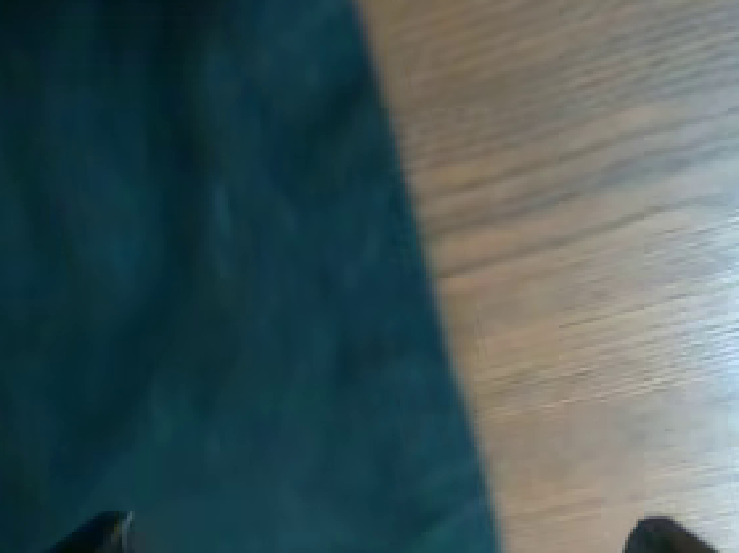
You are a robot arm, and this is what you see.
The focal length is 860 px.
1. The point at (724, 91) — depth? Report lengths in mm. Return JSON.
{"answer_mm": 171}
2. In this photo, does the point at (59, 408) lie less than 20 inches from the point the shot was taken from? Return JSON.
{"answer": true}
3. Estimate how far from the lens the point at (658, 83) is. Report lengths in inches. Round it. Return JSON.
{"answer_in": 7}
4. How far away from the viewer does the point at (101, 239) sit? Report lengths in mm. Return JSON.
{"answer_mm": 201}
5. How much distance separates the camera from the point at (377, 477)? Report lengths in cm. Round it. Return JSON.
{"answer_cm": 22}
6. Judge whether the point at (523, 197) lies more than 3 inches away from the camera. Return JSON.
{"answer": true}
